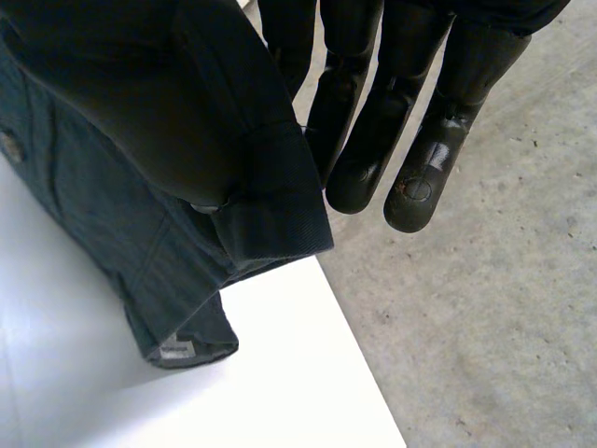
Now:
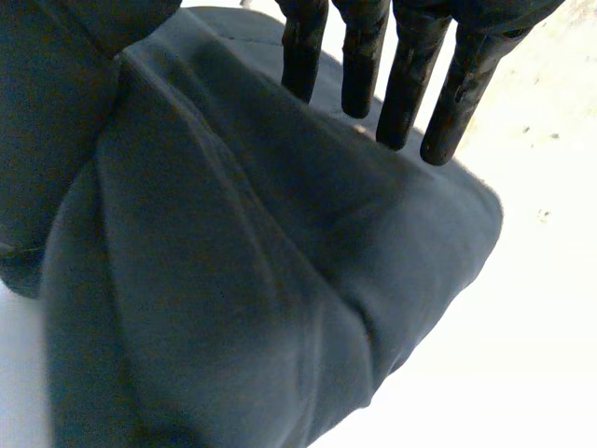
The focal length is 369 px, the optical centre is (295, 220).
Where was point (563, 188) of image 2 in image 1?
[404, 300]
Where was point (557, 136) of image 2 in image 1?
[410, 257]
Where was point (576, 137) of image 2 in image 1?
[422, 263]
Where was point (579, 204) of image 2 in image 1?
[411, 318]
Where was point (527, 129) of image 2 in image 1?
[392, 242]
